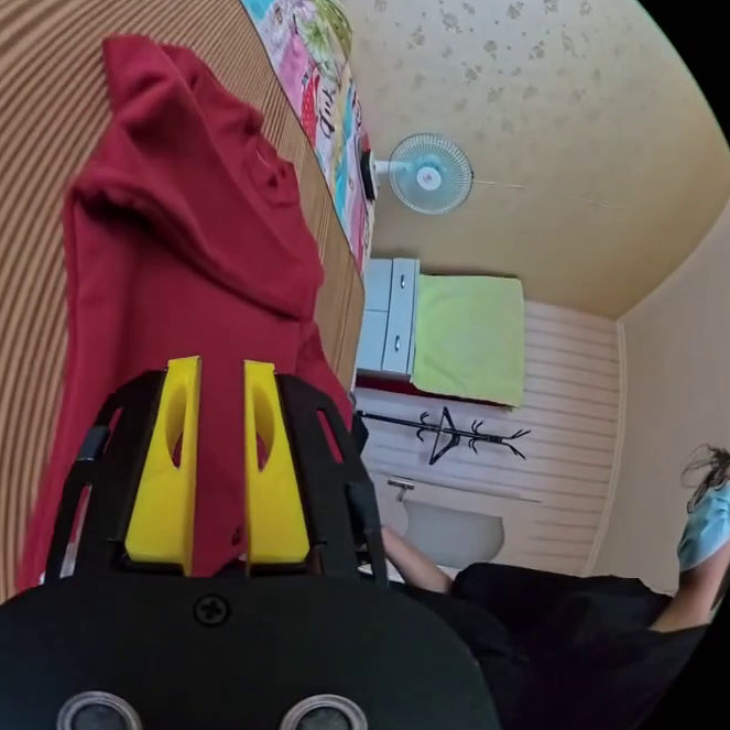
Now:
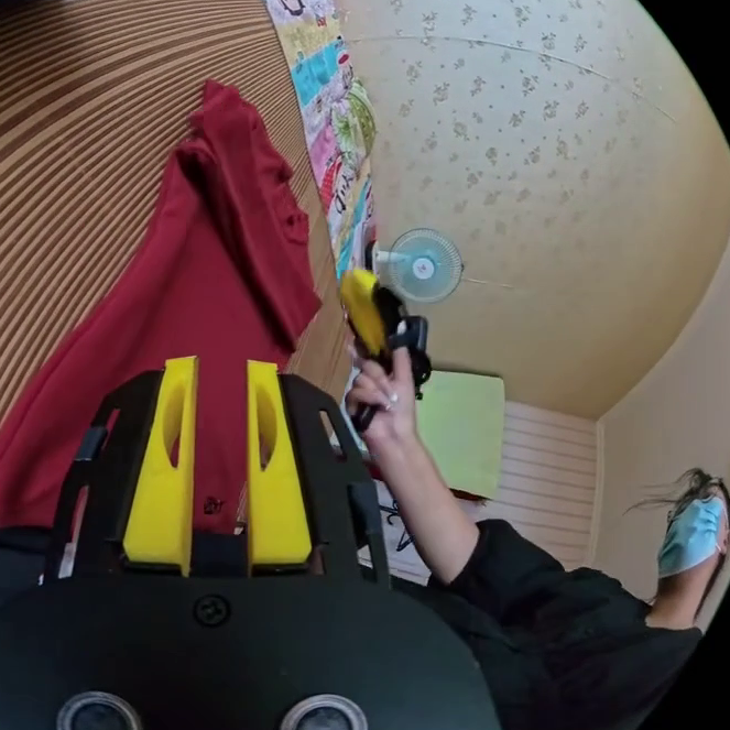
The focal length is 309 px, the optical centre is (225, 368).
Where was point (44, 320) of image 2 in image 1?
[1, 517]
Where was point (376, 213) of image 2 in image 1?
[365, 119]
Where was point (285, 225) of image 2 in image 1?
[266, 189]
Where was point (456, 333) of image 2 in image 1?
[469, 234]
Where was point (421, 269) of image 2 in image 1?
[426, 179]
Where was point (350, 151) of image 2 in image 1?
[327, 60]
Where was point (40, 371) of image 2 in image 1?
[25, 556]
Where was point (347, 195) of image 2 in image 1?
[332, 112]
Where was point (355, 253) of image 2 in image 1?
[351, 174]
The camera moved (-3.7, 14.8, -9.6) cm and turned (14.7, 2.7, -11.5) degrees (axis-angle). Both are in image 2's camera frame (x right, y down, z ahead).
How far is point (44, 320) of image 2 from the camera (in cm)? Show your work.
Same point in image 1: (1, 517)
Lens distortion: too large to triangulate
Depth by eye ≈ 23.0 cm
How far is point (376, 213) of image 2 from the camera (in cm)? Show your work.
Same point in image 1: (365, 119)
Lens distortion: too large to triangulate
Depth by eye ≈ 147.7 cm
